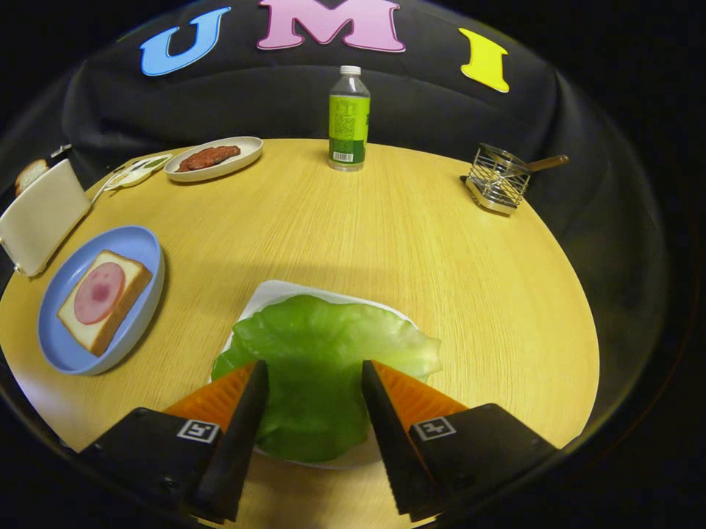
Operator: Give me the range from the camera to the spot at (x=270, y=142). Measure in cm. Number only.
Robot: 49.5
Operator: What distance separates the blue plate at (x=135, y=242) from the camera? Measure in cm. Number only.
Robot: 18.9
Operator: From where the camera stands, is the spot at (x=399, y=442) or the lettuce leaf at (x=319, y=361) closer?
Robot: spot at (x=399, y=442)
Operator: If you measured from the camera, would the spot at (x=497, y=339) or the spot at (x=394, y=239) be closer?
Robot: spot at (x=497, y=339)
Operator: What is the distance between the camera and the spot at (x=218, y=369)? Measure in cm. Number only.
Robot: 12.2
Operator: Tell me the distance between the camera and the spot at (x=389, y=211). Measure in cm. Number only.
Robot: 29.6
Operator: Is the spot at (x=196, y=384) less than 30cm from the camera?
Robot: yes
